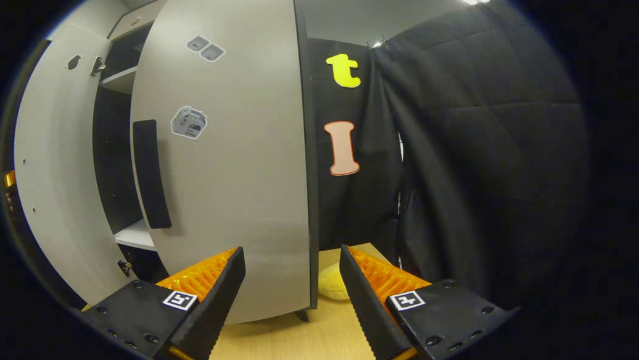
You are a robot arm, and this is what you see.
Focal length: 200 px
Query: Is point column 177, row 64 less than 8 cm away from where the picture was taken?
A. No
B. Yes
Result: A.
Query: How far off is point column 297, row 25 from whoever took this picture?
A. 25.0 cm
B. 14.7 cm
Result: A.
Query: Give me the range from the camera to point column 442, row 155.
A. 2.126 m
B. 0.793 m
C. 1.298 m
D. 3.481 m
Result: B.
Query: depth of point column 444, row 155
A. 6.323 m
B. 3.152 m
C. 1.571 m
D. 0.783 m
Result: D.
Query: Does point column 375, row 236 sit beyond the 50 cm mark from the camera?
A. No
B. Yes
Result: B.
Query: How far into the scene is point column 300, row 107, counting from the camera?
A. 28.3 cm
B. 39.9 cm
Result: A.
